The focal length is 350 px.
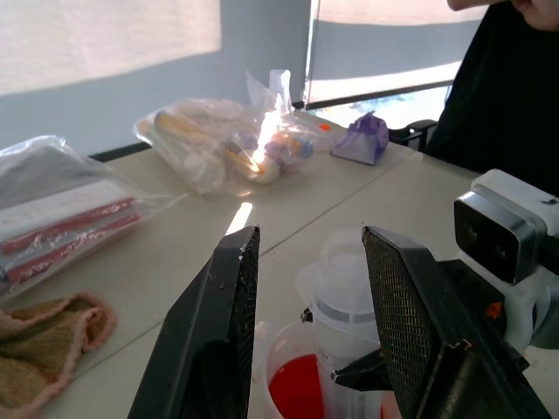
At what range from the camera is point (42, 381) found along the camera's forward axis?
0.960 feet

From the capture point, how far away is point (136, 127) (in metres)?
0.665

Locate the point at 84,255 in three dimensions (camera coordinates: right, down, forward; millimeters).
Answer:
(-237, 52, 415)

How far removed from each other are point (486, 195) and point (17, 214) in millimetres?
461

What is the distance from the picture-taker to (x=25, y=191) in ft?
1.418

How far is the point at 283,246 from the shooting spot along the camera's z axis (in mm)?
475

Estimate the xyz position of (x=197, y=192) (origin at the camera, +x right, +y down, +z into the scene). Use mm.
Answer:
(-134, -33, 568)

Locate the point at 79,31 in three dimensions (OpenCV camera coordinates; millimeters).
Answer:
(-382, -346, 647)

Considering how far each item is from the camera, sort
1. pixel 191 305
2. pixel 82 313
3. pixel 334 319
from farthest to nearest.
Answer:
pixel 82 313 → pixel 334 319 → pixel 191 305

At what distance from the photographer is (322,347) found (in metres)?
0.177

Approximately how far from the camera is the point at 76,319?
1.077 feet

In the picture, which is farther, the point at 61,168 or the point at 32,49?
the point at 32,49

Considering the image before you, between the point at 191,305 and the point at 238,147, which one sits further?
the point at 238,147

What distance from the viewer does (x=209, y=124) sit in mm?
619

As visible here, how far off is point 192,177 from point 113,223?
0.138m

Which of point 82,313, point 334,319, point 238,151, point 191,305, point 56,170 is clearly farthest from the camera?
point 238,151

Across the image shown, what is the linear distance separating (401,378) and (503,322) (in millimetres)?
154

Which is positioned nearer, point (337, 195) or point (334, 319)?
point (334, 319)

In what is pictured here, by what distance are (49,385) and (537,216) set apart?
37.4 centimetres

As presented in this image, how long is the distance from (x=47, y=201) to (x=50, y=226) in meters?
0.052

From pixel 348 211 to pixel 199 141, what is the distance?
274 mm

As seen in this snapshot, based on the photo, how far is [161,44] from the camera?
0.765 m

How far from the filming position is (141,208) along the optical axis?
46.3 cm
